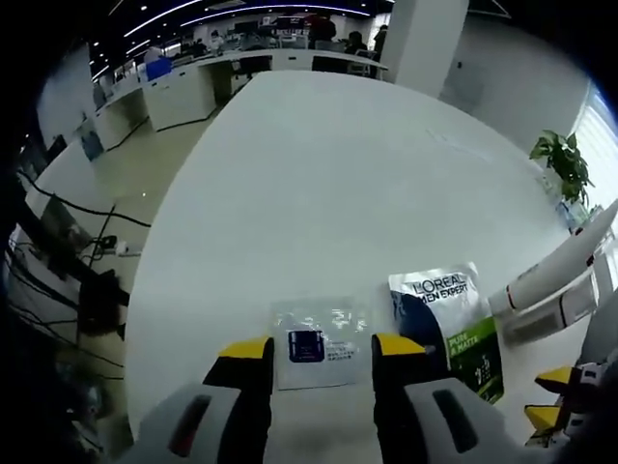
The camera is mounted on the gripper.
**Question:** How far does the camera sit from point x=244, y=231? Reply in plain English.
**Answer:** In this image, the depth of point x=244, y=231 is roughly 16 centimeters.

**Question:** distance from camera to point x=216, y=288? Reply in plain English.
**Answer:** Point x=216, y=288 has a depth from the camera of 14 centimeters.

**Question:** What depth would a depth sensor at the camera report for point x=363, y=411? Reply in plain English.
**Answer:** From where the picture was taken, point x=363, y=411 is about 10 centimeters away.

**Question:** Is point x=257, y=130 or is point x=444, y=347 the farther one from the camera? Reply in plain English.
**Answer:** Looking at point x=257, y=130 and point x=444, y=347, the one further back is point x=257, y=130.

